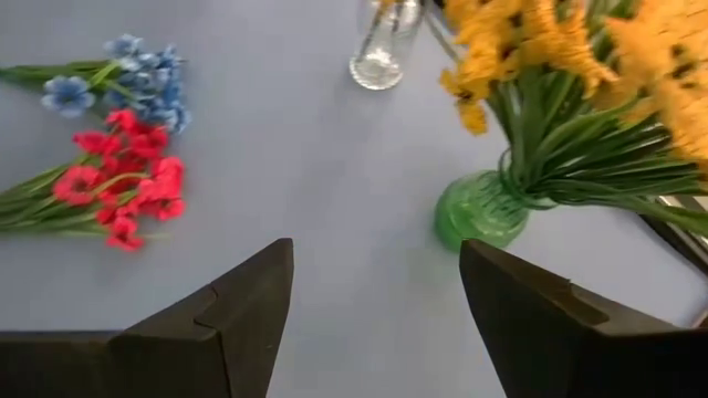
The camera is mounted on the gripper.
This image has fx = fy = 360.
**What lateral correction lines the TCP up with the red flower at [82, 177]?**
0.240 m left

**Along the approach axis only, how far from the fingertips to the red flower at [82, 177]?**
0.192 m

